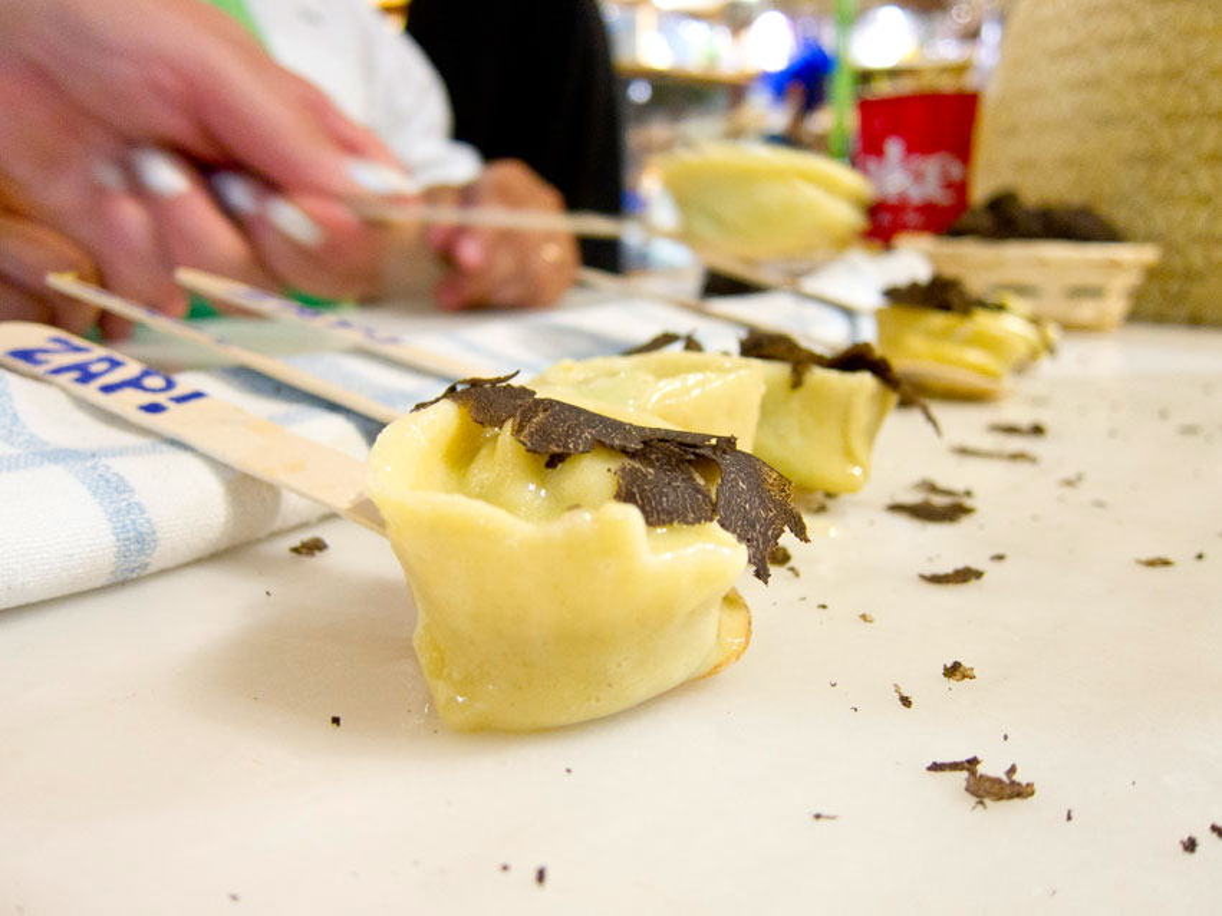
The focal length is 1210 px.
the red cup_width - 0.09 m
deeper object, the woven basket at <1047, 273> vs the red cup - The red cup
